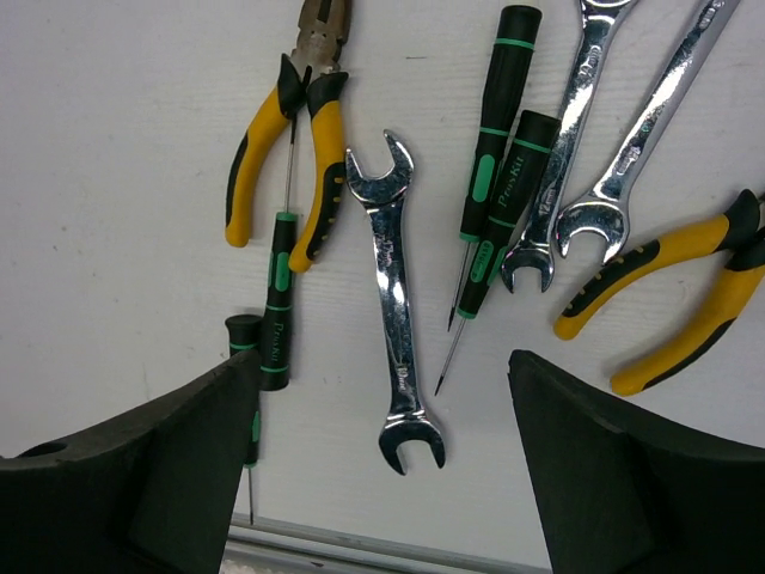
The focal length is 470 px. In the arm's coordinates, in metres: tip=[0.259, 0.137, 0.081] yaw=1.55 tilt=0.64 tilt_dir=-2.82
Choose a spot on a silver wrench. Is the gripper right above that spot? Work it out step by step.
Silver wrench: at (604, 17)
Going straight down, the gripper lands at: (429, 292)
Error right in the image ≈ 0.071 m
Error up in the image ≈ 0.119 m
Image right, in the arm's axes = (cos(yaw), sin(yaw)) = (cos(1.55), sin(1.55)) = (0.021, 1.000)
Image up, in the arm's axes = (-sin(yaw), cos(yaw)) = (-1.000, 0.021)
Move = error right × image right + error up × image up = 0.071 × (0.021, 1.000) + 0.119 × (-1.000, 0.021) = (-0.118, 0.073) m
New position = tip + move = (0.259, 0.137) + (-0.118, 0.073) = (0.141, 0.210) m
Distance to move = √((-0.118)² + 0.073²) = 0.139 m
Lined up (within 0.02 m)? 0.139 ≥ 0.02, so no
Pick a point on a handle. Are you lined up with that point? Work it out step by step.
Handle: at (325, 90)
Going straight down, the gripper lands at: (429, 292)
Error right in the image ≈ -0.046 m
Error up in the image ≈ 0.095 m
Image right, in the arm's axes = (cos(yaw), sin(yaw)) = (cos(1.55), sin(1.55)) = (0.021, 1.000)
Image up, in the arm's axes = (-sin(yaw), cos(yaw)) = (-1.000, 0.021)
Move = error right × image right + error up × image up = -0.046 × (0.021, 1.000) + 0.095 × (-1.000, 0.021) = (-0.096, -0.044) m
New position = tip + move = (0.259, 0.137) + (-0.096, -0.044) = (0.163, 0.093) m
Distance to move = √((-0.096)² + (-0.044)²) = 0.106 m
Lined up (within 0.02 m)? 0.106 ≥ 0.02, so no
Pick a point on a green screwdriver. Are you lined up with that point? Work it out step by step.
Green screwdriver: at (524, 166)
Going straight down, the gripper lands at: (429, 292)
Error right in the image ≈ 0.043 m
Error up in the image ≈ 0.061 m
Image right, in the arm's axes = (cos(yaw), sin(yaw)) = (cos(1.55), sin(1.55)) = (0.021, 1.000)
Image up, in the arm's axes = (-sin(yaw), cos(yaw)) = (-1.000, 0.021)
Move = error right × image right + error up × image up = 0.043 × (0.021, 1.000) + 0.061 × (-1.000, 0.021) = (-0.060, 0.044) m
New position = tip + move = (0.259, 0.137) + (-0.060, 0.044) = (0.199, 0.181) m
Distance to move = √((-0.060)² + 0.044²) = 0.074 m
Lined up (within 0.02 m)? 0.074 ≥ 0.02, so no
